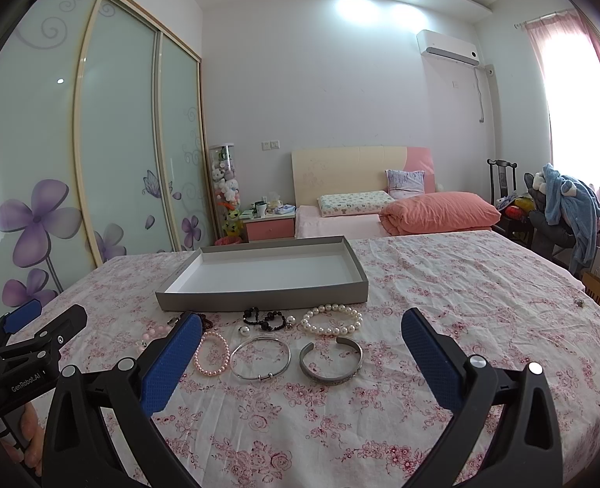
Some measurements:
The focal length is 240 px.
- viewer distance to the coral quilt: 116 cm.
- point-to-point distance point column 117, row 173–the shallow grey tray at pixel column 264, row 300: 130 cm.
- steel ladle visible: No.
